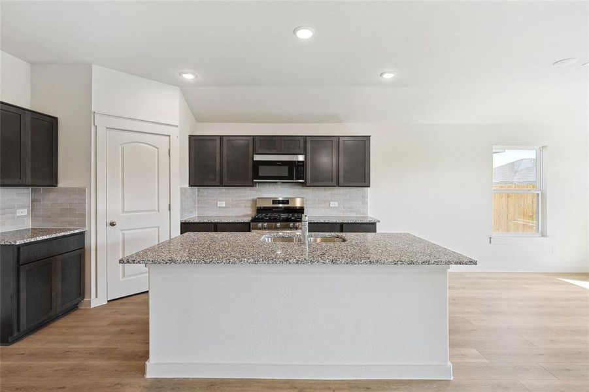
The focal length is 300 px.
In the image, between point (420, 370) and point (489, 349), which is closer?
point (420, 370)

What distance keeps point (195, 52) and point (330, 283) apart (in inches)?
101

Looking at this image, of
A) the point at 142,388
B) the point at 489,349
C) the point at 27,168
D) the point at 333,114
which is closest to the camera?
the point at 142,388

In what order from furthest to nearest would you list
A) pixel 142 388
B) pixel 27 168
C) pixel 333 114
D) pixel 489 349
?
1. pixel 333 114
2. pixel 27 168
3. pixel 489 349
4. pixel 142 388

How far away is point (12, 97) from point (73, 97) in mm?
526

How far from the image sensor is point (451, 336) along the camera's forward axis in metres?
2.70

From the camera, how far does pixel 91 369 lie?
7.19 ft

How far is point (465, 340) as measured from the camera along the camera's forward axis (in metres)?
2.63

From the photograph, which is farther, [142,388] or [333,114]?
[333,114]

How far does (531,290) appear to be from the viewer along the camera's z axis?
3.96 metres

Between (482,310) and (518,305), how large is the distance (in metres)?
0.53

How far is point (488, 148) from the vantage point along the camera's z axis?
4.86m

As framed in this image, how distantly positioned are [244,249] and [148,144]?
2439 mm

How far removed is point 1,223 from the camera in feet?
9.84

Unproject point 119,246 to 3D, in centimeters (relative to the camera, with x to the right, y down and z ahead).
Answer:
(-206, 60, 356)

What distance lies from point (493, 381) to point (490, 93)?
3713mm

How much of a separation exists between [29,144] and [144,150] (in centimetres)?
108

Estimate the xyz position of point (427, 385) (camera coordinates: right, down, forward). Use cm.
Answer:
(88, 126, 200)

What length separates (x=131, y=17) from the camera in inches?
96.0

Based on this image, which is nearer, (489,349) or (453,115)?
(489,349)

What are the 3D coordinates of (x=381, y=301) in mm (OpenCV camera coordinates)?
(596, 724, 2074)

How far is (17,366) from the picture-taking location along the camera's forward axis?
2.23 m

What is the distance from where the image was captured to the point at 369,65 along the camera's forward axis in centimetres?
330
